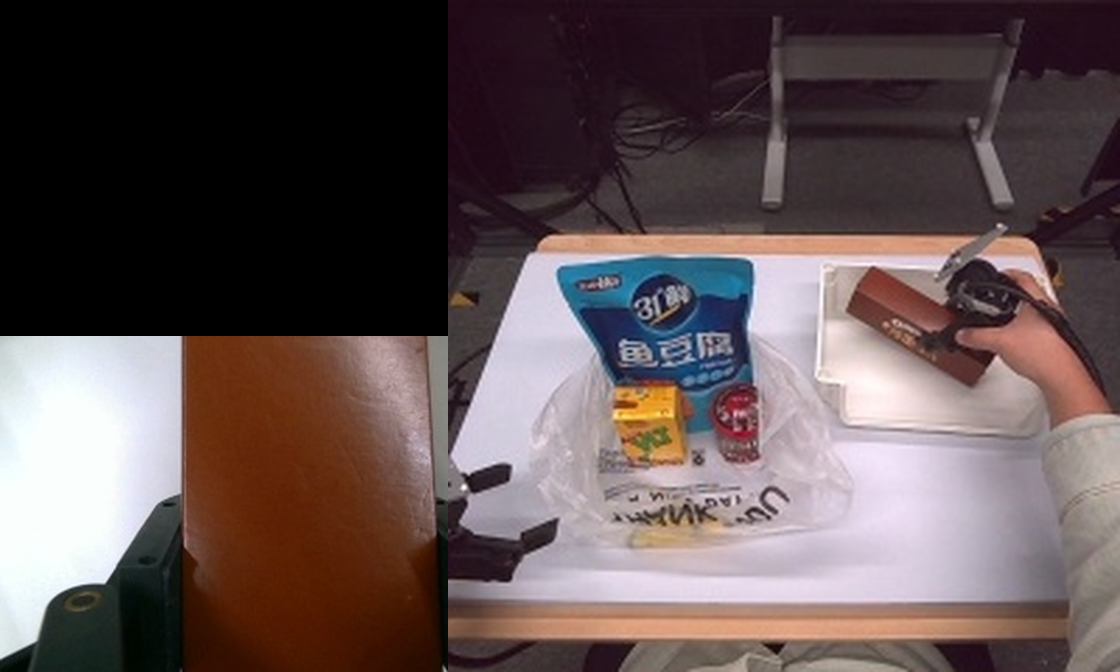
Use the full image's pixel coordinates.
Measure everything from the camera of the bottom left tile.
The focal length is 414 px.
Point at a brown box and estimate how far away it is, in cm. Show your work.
Position in the image: (302, 494)
Opposite edges: (185, 494), (433, 492)
Size in pixels = sqrt((433 - 185)^2 + (494 - 492)^2) = 248 px
True size ≈ 4.8 cm
Depth = focal length * true size / size in pixels = 414 * 4.8 / 248 = 8.0 cm
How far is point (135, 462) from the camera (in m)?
0.162
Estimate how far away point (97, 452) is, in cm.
16.2
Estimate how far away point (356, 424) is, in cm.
8.1
